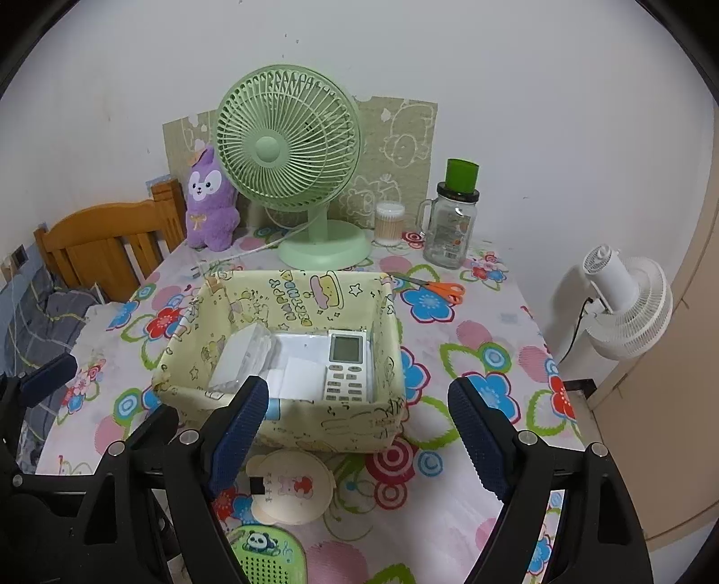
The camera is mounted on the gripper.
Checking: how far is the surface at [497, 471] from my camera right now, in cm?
6.4 cm
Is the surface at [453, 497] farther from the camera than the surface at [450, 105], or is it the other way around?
the surface at [450, 105]
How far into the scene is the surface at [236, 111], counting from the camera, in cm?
26.4 cm
